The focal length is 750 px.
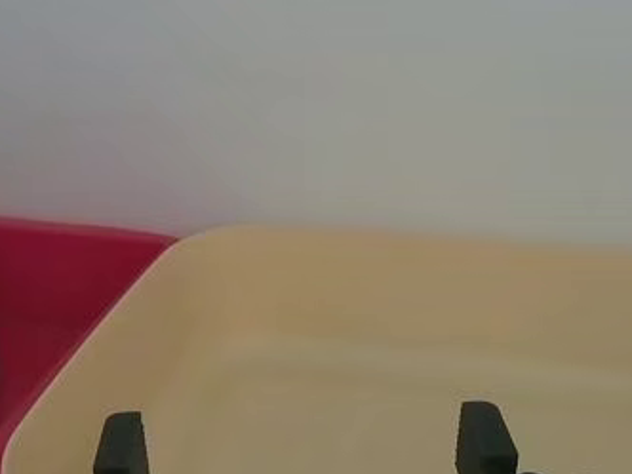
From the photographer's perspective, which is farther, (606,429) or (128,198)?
(128,198)

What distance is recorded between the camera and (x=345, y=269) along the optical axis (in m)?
0.43

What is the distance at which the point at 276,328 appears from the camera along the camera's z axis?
0.45m

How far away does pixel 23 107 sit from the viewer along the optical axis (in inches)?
17.51

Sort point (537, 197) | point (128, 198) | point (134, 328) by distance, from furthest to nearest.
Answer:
point (128, 198)
point (537, 197)
point (134, 328)

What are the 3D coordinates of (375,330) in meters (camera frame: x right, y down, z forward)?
(0.034, 0.054, 0.438)

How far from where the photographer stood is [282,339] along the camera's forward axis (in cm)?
44.5

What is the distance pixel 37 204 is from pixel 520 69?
11.73 inches

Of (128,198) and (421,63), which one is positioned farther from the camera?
(128,198)

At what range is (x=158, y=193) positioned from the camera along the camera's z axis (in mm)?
452

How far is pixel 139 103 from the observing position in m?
0.43

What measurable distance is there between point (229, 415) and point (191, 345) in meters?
0.05

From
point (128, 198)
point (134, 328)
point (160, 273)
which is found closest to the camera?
point (134, 328)

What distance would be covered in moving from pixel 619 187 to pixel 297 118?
176mm

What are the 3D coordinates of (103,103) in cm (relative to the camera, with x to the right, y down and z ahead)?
(-12.5, -7.8, 43.6)

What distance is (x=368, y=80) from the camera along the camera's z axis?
16.09 inches

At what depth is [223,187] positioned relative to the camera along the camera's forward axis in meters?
0.44

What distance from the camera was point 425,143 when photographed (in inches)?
16.40

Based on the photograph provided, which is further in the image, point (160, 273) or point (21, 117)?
point (21, 117)

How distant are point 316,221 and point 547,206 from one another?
0.420 ft

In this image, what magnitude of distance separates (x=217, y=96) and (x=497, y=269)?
18.2 cm

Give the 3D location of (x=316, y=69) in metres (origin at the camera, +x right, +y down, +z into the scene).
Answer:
(0.000, -0.090, 0.410)

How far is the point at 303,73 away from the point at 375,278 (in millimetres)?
121
